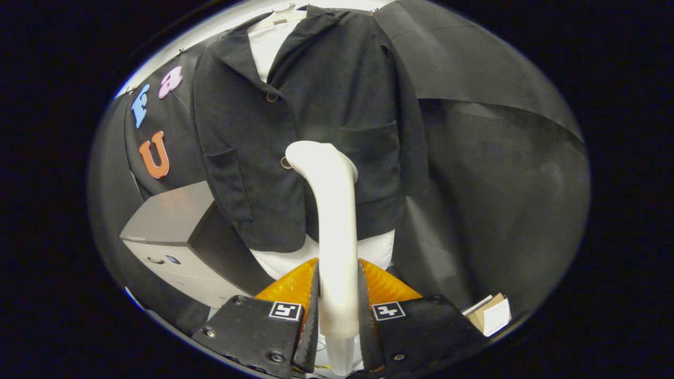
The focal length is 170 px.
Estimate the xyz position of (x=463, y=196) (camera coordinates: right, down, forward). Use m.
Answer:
(0.414, 0.013, 0.466)

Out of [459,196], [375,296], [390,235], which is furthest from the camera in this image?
[459,196]

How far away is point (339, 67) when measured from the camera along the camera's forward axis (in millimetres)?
196

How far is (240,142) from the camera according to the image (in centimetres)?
22.9

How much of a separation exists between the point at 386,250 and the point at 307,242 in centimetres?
18.3

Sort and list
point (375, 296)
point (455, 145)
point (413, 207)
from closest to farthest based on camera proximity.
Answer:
1. point (375, 296)
2. point (455, 145)
3. point (413, 207)

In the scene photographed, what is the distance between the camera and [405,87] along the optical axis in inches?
9.34

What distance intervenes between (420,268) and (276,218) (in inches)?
37.85

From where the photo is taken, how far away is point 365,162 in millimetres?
274

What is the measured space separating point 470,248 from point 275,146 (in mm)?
758

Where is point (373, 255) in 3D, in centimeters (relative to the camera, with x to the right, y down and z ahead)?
(7.5, 16.7, 36.5)

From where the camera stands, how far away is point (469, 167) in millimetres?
398

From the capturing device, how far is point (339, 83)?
0.212 metres

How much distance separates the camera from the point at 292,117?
22.8 cm

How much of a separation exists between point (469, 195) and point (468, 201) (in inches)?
1.20

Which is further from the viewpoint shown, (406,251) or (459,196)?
(406,251)

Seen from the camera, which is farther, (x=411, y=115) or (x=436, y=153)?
(x=436, y=153)

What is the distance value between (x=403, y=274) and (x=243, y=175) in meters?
1.230

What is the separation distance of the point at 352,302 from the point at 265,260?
12.28 inches

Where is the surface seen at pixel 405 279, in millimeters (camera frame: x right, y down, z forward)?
(473, 737, 1040)

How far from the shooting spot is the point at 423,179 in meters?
0.328

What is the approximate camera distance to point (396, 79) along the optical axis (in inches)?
9.08

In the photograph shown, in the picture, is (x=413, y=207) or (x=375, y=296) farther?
(x=413, y=207)
